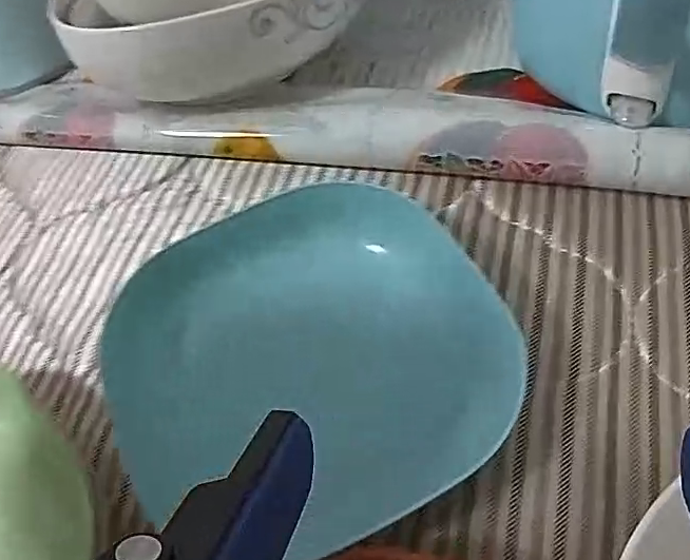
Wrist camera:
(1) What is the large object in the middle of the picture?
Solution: A blue plate
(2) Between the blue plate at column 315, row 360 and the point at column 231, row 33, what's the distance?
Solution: 15.4 cm
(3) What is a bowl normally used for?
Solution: It is used for holding food such as soup, rice or cereal.
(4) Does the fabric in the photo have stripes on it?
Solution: Yes, it does.
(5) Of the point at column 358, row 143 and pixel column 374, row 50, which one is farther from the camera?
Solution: Pixel column 374, row 50
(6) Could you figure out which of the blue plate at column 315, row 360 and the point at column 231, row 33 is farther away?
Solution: The point at column 231, row 33
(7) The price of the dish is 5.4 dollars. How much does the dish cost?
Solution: 5.4 dollars
